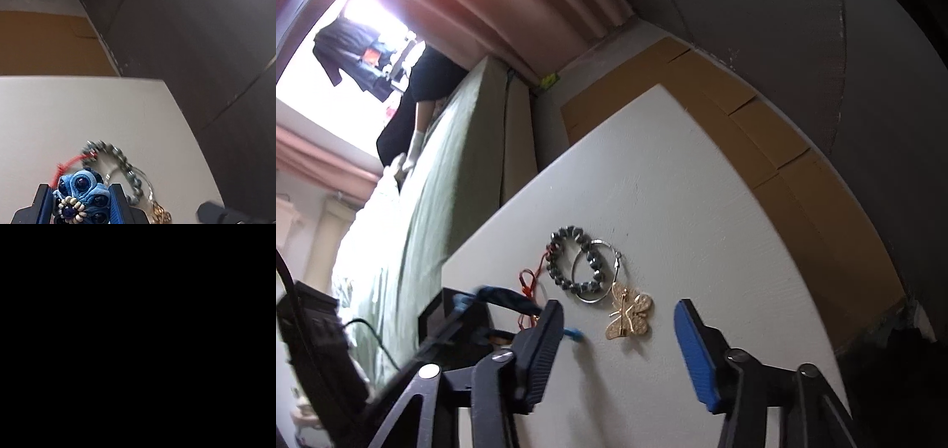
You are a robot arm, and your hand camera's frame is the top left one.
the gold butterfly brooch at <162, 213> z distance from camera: 21.0 cm.
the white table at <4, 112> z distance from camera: 19.0 cm.
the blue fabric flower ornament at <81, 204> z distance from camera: 10.3 cm.
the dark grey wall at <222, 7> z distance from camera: 61.0 cm.
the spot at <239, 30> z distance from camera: 57.9 cm.
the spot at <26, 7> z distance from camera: 107.3 cm.
